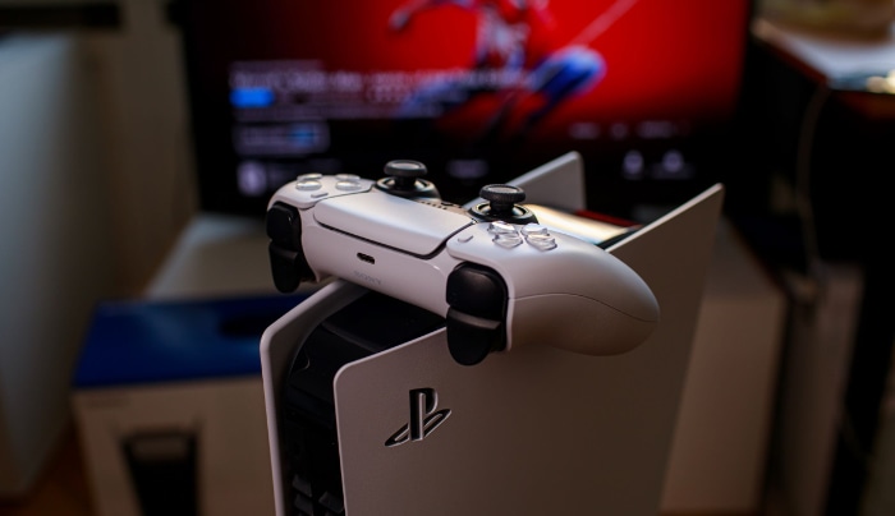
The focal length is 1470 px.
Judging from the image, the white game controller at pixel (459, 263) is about 15.9 cm long.
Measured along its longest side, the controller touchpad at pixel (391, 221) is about 6.5 cm.
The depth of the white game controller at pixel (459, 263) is 56.8 cm.
